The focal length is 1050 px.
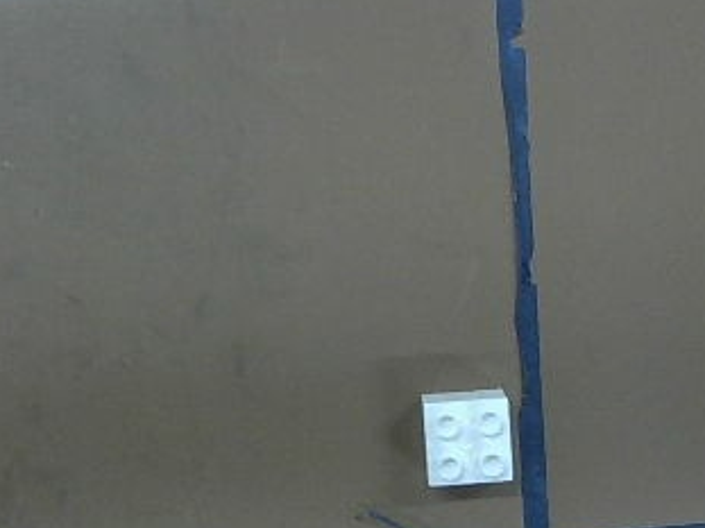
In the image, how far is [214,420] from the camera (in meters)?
0.408

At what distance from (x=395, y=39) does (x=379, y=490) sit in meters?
0.174

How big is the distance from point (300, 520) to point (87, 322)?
11.2 cm

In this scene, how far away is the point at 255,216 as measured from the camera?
40.3 cm

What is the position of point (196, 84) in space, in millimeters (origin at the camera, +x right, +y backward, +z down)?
(-59, -400, -67)

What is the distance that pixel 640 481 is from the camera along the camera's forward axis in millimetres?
412

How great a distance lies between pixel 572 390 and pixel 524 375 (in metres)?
0.020

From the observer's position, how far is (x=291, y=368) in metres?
0.407

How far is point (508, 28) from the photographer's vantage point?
40.0cm

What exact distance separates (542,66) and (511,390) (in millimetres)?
125

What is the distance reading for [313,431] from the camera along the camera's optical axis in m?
0.409

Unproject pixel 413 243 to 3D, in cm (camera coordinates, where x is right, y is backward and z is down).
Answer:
(2.4, -40.5, -0.8)

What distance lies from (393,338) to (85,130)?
140 mm

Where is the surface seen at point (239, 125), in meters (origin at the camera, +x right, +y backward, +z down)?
(-0.043, -0.401, -0.052)

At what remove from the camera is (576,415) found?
41.0cm

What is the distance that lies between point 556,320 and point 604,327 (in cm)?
1.9

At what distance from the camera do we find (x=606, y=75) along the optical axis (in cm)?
40.1

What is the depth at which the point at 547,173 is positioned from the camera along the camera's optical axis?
15.89 inches
